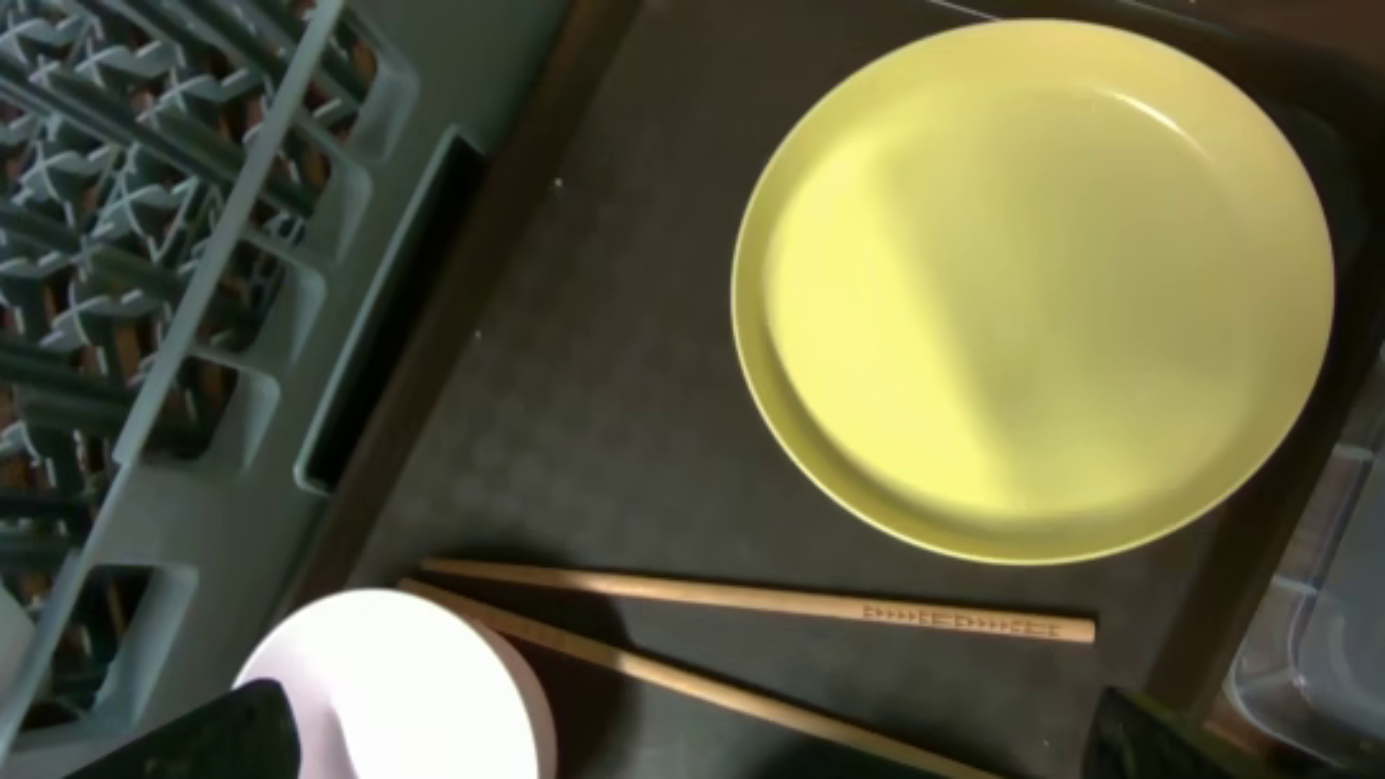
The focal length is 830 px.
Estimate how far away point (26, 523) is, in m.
0.345
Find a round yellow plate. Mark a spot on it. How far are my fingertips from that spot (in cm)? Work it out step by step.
Where the fingertips would meet: at (678, 758), depth: about 9.5 cm
Round yellow plate: at (1034, 255), depth: about 28.8 cm
Forward = object depth - fingertip depth = 28.8 - 9.5 = 19.3 cm
Right of the fingertips: about 12.4 cm
Down from the fingertips: about -10.5 cm
Distance = sqrt(forward^2 + right^2 + down^2) = sqrt(19.3^2 + 12.4^2 + (-10.5)^2) = 25.2 cm
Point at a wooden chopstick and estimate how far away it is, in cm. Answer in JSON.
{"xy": [775, 708], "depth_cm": 28.7}
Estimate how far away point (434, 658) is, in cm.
30.3
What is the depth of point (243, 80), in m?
0.362
